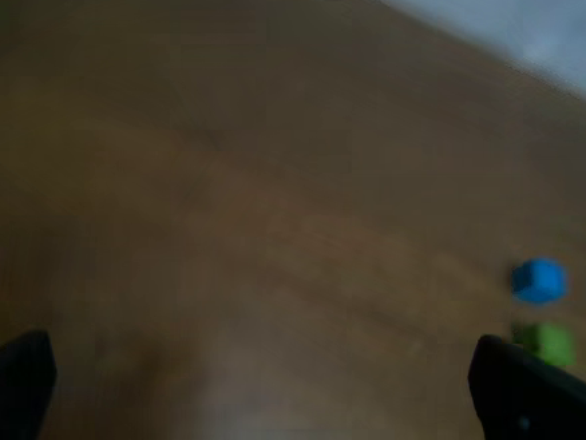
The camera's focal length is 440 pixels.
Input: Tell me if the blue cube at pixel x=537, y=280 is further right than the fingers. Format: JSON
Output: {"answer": true}
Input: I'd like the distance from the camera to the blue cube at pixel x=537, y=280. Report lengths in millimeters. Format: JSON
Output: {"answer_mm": 353}
